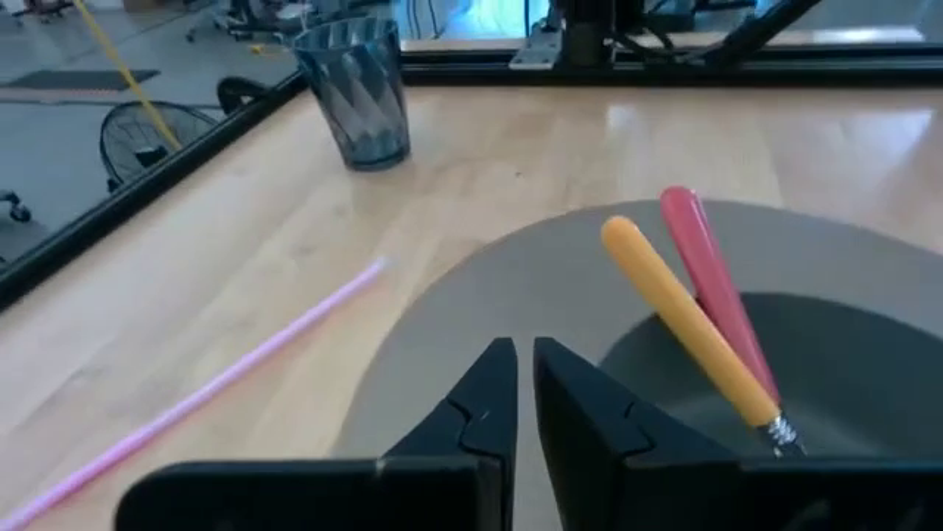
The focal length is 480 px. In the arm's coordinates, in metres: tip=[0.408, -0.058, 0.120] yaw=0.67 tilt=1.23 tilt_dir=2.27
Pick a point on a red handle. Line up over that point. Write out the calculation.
Red handle: pixel (719, 288)
Going straight down, the gripper lands: below the image
Offset right in the image: about 0.084 m
Offset up in the image: about 0.071 m
Image right, in the arm's axes = (cos(yaw), sin(yaw)) = (cos(0.67), sin(0.67)) = (0.784, 0.621)
Image up, in the arm's axes = (-sin(yaw), cos(yaw)) = (-0.621, 0.784)
Move = offset right * image right + offset up * image up = 0.084 * (0.784, 0.621) + 0.071 * (-0.621, 0.784) = (0.022, 0.108) m
Goal = tip + move = (0.408, -0.058) + (0.022, 0.108) = (0.430, 0.050) m
Length of the move = sqrt(0.022^2 + 0.108^2) = 0.110 m
Lined up to begin with (within 0.02 m)? 0.110 >= 0.02, so no
